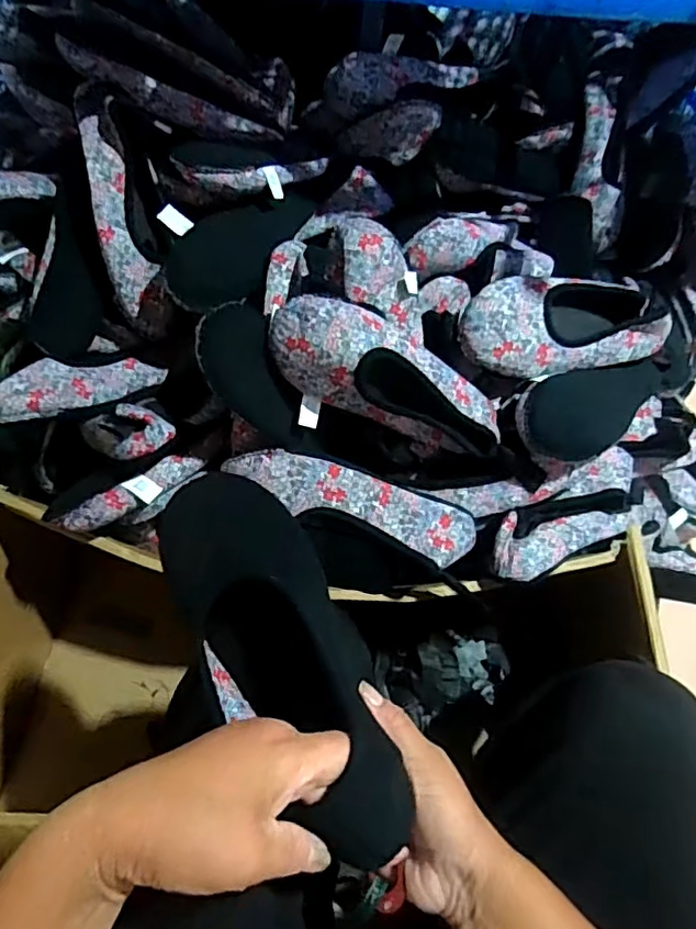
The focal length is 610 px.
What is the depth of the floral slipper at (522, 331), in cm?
67.0
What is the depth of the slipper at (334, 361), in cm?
59.8
